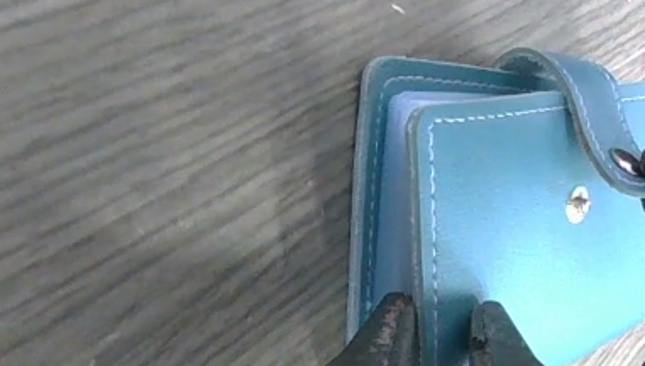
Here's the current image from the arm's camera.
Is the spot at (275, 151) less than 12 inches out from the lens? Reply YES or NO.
YES
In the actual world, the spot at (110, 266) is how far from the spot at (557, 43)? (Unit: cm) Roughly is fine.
Roughly 13 centimetres.
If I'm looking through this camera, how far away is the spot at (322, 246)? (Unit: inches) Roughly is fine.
6 inches from the camera.
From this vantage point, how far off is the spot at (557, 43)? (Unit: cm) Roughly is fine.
I'd estimate 19 centimetres.
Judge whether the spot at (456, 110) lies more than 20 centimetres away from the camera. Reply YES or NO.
NO
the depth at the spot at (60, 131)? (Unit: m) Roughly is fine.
Around 0.11 metres.
